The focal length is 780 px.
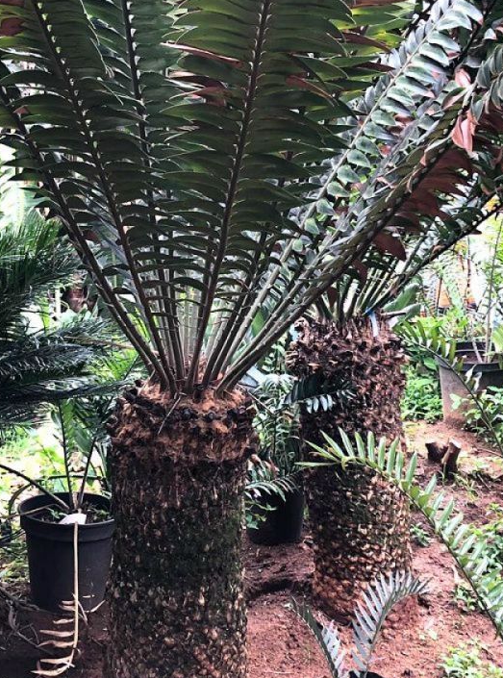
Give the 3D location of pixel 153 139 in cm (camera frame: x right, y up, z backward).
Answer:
(-24, 49, -191)

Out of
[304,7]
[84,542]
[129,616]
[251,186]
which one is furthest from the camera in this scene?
[84,542]

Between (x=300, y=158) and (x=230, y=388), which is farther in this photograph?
(x=230, y=388)

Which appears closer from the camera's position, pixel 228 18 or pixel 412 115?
pixel 228 18

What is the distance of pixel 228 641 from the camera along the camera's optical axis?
228 centimetres

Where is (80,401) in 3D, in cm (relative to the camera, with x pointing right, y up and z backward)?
(-69, -25, -317)

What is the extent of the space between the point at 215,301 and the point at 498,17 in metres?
1.21

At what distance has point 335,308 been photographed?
3078 millimetres

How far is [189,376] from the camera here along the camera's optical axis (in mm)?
2215

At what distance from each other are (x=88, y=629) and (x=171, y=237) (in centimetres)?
158

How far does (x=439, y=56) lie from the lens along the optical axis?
2.00 m

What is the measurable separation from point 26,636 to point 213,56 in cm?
224

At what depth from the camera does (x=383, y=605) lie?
6.68ft

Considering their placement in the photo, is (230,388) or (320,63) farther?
(230,388)

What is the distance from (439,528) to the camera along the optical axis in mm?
1890

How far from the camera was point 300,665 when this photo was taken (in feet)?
9.19

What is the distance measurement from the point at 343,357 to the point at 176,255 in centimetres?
90

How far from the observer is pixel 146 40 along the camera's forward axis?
1.81m

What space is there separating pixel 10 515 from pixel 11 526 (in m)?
0.30

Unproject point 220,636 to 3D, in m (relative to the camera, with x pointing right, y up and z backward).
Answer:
(-0.09, -0.83, -2.25)

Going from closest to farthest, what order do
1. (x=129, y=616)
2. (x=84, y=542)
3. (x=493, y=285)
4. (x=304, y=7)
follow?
(x=304, y=7), (x=129, y=616), (x=84, y=542), (x=493, y=285)

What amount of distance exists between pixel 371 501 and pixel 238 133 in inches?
66.9

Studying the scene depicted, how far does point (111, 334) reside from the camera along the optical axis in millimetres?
3280
